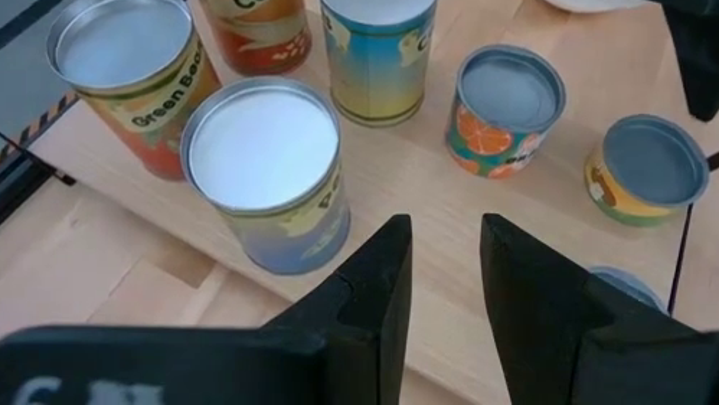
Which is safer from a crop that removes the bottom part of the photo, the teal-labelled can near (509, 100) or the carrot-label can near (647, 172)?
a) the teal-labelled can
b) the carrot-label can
a) the teal-labelled can

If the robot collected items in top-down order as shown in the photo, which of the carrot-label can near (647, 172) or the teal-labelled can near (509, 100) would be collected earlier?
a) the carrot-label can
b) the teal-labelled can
b) the teal-labelled can

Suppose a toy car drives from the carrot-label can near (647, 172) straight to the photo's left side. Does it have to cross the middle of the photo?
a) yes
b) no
a) yes

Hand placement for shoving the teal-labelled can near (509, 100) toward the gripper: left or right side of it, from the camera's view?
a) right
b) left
a) right

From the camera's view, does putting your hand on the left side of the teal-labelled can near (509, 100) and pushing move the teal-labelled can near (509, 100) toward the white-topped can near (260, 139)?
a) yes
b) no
b) no

